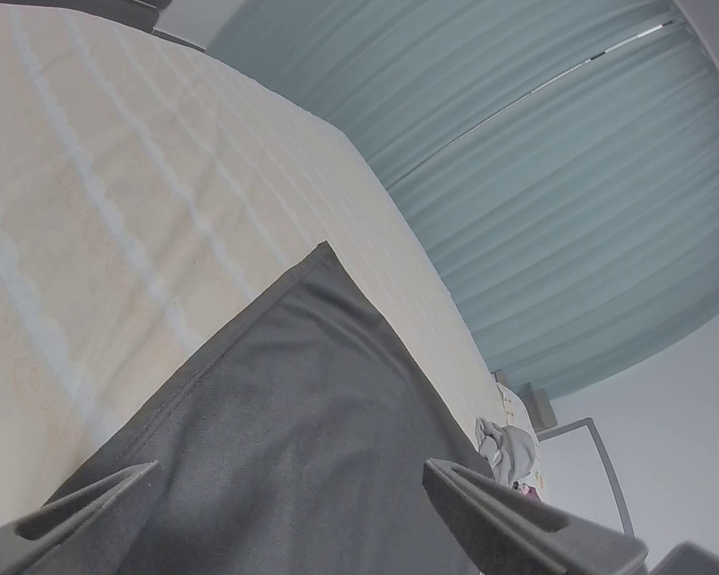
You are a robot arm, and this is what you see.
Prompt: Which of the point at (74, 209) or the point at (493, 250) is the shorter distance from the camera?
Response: the point at (74, 209)

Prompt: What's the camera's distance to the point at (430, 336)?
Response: 25.9 in

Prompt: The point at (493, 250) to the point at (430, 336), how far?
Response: 45.1 in

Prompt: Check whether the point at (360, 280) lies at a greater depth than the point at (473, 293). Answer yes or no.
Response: no

